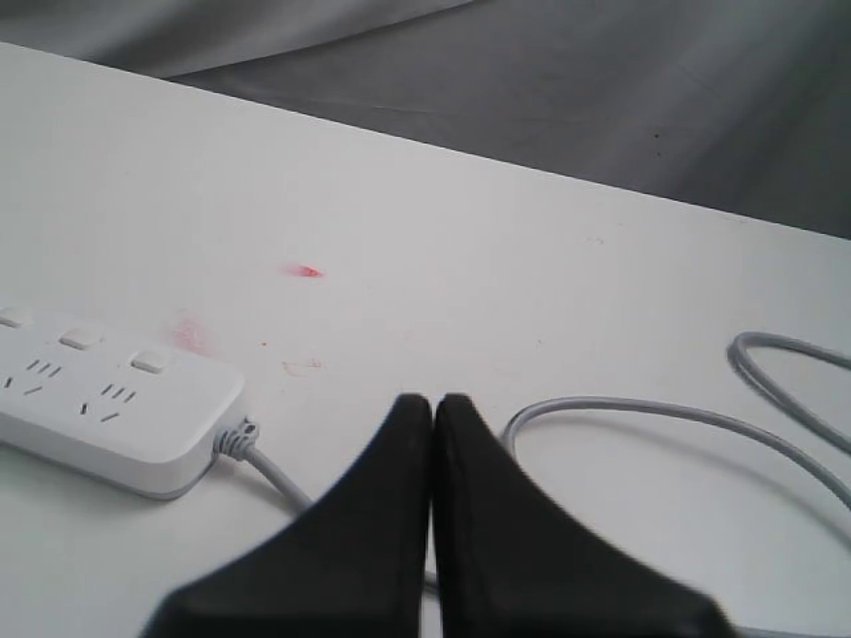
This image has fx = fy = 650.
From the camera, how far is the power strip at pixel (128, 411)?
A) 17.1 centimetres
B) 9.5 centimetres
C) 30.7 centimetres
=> C)
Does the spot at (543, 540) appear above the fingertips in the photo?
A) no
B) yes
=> A)
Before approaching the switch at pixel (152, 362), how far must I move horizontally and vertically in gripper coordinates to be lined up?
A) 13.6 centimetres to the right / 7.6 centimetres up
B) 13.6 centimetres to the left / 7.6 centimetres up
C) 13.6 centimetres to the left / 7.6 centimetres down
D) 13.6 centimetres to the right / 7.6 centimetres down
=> C)
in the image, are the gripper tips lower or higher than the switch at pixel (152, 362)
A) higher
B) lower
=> B)
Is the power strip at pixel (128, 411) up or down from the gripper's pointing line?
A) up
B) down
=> B)
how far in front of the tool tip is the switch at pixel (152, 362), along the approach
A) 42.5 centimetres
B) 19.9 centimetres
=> B)
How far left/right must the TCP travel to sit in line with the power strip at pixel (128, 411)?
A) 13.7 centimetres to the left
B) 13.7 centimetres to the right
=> A)
